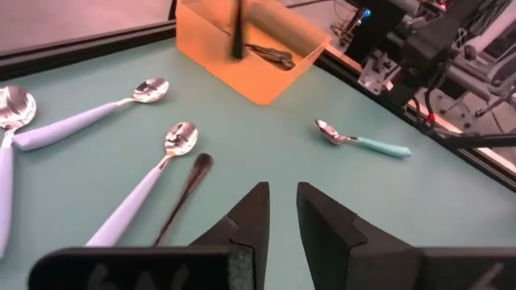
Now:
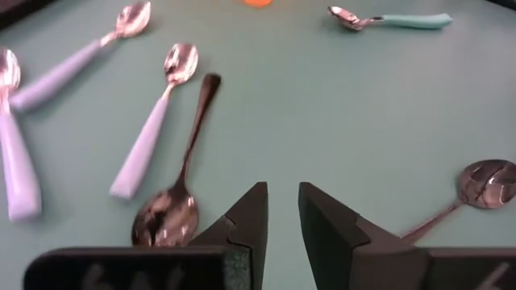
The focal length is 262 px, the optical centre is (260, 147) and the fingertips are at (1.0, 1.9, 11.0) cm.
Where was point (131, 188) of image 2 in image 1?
[108, 244]
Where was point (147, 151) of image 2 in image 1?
[129, 216]
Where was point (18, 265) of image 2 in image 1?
out of view
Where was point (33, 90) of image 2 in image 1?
[41, 131]
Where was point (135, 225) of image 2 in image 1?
out of view
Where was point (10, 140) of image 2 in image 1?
[2, 173]
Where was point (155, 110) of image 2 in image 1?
[147, 176]
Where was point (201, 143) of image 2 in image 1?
[182, 214]
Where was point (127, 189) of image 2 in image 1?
[105, 244]
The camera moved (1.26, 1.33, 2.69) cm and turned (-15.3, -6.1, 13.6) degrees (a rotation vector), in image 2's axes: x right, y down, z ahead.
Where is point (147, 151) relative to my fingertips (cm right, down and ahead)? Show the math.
Match in image 1: (129, 216)
Lens distortion: small
Corrected for the turn = (129, 216) rotated by (15.3, 6.1, -13.6) degrees = (177, 167)
Parallax in x = 177 - 147 = 30 px
Pixels from centre = 177 - 260 = -83 px
Depth = (focal length × move right - pixels from centre × move ahead) / parallax = (262 × 1.26 - (-83) × 2.69) / 30 = (330.12 - (-223.27)) / 30 = 553.39 / 30 = 18.4 cm
Right of the camera = (x - centre x) × depth / focal length = (147 - 260) × 18.4 / 262 = -7.9 cm
Down from the camera = (y - centre y) × depth / focal length = (151 - 147) × 18.4 / 262 = 0.3 cm
From the fingertips = (right, down, depth) - fingertips = (-7.9, 0.3, 18.4) - (1.0, 1.9, 11.0) = (-8.9, -1.6, 7.4) cm
Is that point where the fingertips would close? no
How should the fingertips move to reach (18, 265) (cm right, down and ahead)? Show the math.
Match in image 1: out of view, so can't triangulate
Depth by eye ≈ 14.8 cm
Right of the camera = (x - centre x) × depth / focal length = (18 - 260) × 14.8 / 262 = -13.7 cm
Down from the camera = (y - centre y) × depth / focal length = (265 - 147) × 14.8 / 262 = 6.7 cm
From the fingertips = (right, down, depth) - fingertips = (-13.7, 6.7, 14.8) - (1.0, 1.9, 11.0) = (-14.7, 4.8, 3.8) cm
Is that point where the fingertips would close? no
